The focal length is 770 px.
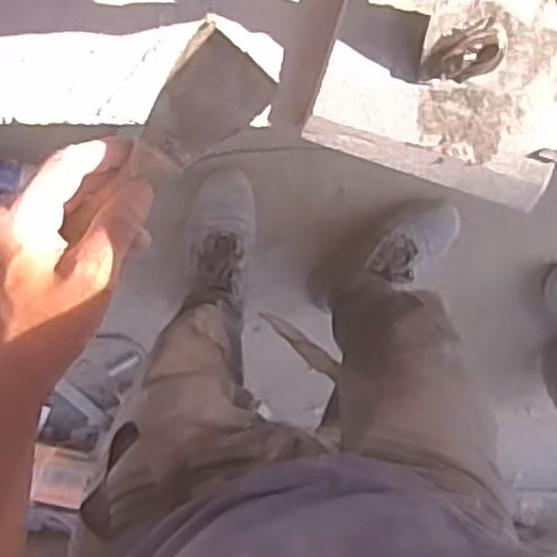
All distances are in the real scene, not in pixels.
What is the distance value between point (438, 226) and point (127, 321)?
23.26 inches

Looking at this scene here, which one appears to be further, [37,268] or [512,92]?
[512,92]

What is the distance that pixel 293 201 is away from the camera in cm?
138.0

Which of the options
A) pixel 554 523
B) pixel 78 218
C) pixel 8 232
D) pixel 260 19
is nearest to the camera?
pixel 8 232

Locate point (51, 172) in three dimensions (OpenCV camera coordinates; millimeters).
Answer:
(-123, -58, 411)

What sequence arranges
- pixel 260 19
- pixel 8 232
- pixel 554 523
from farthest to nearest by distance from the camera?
pixel 554 523
pixel 260 19
pixel 8 232

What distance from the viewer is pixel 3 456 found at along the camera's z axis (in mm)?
394

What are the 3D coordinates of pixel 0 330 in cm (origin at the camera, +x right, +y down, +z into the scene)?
(-13.7, 2.4, 38.7)

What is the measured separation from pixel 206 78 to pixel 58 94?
8.43 inches

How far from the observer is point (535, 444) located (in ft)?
5.081

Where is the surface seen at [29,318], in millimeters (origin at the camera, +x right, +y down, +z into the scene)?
(-125, 19, 391)

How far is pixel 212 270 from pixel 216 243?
7.7 centimetres

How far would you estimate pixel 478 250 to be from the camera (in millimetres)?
1493

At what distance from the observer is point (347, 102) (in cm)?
58.7

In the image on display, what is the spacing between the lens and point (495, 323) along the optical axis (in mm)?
1528

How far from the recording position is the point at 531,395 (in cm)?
153.7

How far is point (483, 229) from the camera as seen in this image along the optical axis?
1.482m

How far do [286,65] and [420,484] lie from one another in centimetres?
32.2

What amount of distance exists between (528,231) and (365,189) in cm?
34.0

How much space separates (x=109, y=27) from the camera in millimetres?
582

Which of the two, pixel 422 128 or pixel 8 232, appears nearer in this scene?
pixel 8 232

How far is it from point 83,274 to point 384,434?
1.146 feet
